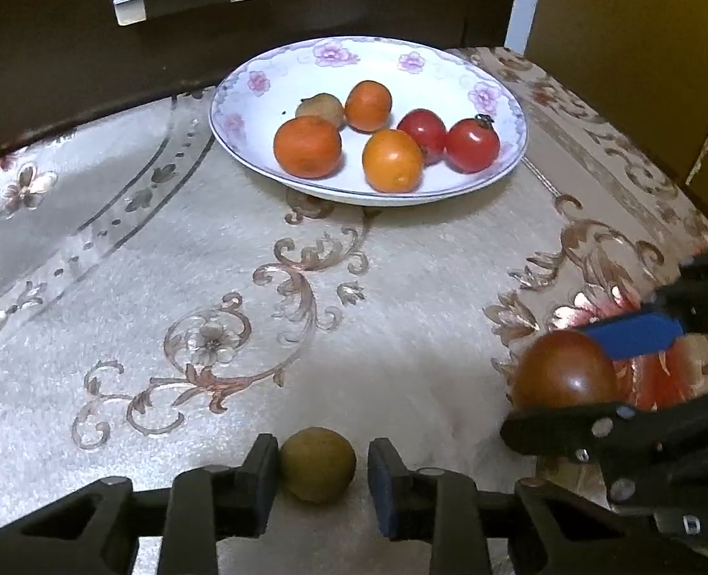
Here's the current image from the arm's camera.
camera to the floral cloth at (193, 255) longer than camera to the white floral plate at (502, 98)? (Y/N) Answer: N
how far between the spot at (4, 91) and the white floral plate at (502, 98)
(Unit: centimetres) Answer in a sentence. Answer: The distance of the spot at (4, 91) from the white floral plate at (502, 98) is about 32.4 centimetres.
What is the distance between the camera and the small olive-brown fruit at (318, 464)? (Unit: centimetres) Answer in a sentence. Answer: The camera is separated from the small olive-brown fruit at (318, 464) by 13.6 centimetres.
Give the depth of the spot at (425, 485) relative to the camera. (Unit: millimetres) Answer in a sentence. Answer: Looking through the camera, the spot at (425, 485) is about 101 millimetres away.
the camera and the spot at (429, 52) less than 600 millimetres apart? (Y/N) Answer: Y
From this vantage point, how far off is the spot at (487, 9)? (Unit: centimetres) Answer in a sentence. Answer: Relative to the camera, the spot at (487, 9) sits at a depth of 34.5 centimetres.
